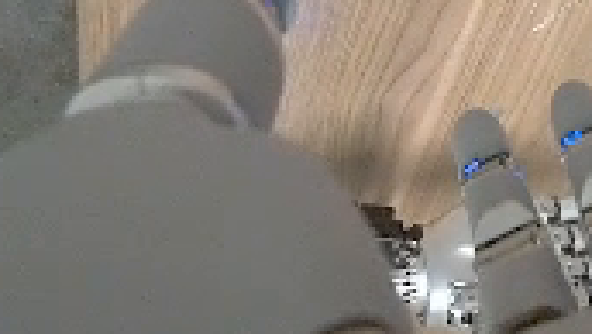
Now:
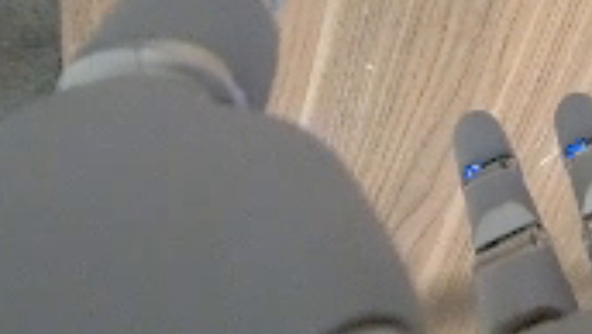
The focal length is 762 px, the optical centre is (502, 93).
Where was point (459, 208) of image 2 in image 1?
[457, 73]
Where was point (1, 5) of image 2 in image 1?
out of view
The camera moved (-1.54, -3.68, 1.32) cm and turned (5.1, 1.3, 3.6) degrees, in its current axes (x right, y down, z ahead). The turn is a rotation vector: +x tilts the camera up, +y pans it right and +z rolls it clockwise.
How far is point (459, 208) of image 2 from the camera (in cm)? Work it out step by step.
Same point in image 1: (457, 73)
Lens distortion: small, but non-square pixels can throw off triangulation
Depth ~ 49.4 cm
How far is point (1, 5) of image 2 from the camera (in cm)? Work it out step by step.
Same point in image 1: out of view, so can't triangulate
Depth ~ 116.6 cm
